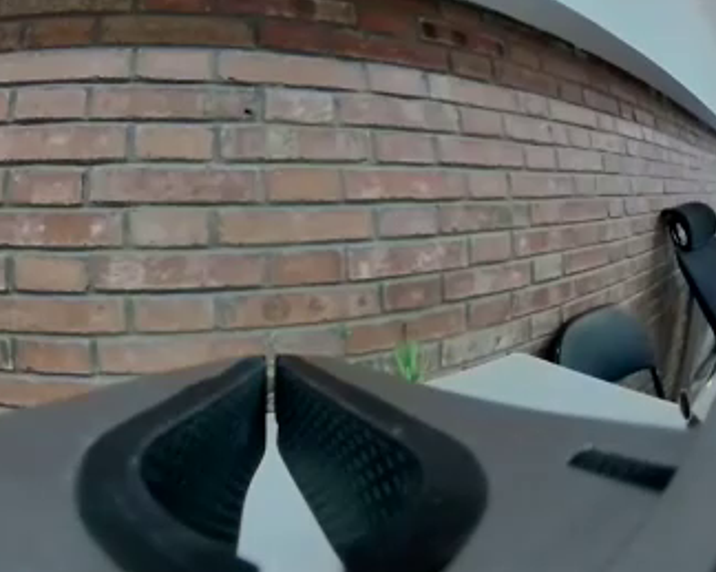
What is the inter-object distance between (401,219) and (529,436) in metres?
0.47

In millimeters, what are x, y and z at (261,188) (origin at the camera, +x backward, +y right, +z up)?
(-419, -126, 128)

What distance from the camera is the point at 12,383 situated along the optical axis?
0.31 meters

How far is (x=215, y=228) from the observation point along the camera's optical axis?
1.317 ft

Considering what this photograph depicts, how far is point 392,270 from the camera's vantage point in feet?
1.74

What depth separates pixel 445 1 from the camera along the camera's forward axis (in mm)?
506

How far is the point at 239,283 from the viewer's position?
0.43 m

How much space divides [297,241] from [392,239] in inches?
6.02

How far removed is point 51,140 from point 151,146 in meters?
0.14

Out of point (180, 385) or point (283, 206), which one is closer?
point (180, 385)

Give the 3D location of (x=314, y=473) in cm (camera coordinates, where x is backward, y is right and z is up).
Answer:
(-10.2, -1.1, -5.9)

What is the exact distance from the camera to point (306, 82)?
41.8 centimetres

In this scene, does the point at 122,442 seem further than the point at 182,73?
No

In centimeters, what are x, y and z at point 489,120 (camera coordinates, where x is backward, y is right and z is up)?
(-58.4, 26.3, 29.6)

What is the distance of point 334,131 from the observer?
452mm

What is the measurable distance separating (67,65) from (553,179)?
919 mm

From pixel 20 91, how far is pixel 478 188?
29.41 inches

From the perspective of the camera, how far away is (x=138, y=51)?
0.30 m

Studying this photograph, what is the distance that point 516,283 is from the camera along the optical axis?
0.67 metres

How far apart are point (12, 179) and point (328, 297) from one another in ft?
1.54

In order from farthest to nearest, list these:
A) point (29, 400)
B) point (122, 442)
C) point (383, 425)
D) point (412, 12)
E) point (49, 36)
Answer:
point (412, 12) > point (29, 400) > point (49, 36) > point (383, 425) > point (122, 442)

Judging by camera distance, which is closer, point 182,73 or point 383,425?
point 383,425

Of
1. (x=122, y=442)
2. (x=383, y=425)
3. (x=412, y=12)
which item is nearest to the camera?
(x=122, y=442)
